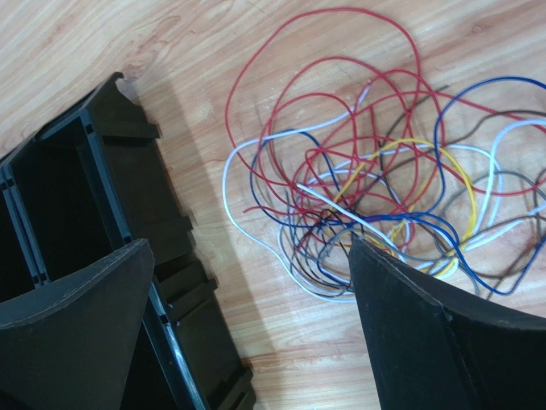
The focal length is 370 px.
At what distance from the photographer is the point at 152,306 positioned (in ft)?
0.912

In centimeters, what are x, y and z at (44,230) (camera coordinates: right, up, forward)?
(-20.9, -2.4, 32.1)

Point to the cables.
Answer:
(404, 180)

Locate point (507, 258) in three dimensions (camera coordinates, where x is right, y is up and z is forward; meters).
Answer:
(0.157, -0.036, 0.255)

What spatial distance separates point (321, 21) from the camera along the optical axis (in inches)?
10.65

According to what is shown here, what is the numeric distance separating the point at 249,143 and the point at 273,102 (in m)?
0.038

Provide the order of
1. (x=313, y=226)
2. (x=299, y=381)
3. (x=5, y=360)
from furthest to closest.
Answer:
(x=299, y=381) → (x=313, y=226) → (x=5, y=360)

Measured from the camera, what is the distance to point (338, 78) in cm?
27.3

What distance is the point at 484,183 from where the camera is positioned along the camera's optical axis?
0.826 feet

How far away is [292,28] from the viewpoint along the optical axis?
0.915 ft

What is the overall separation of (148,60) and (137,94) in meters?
0.034

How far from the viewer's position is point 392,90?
0.860 ft

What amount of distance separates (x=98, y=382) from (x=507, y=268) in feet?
0.855

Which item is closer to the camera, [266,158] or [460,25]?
[460,25]

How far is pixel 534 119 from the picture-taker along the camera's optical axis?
9.29 inches

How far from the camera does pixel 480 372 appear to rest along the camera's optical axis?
0.065 metres

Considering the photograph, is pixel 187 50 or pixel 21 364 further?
pixel 187 50

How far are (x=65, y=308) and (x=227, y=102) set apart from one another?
0.255 meters
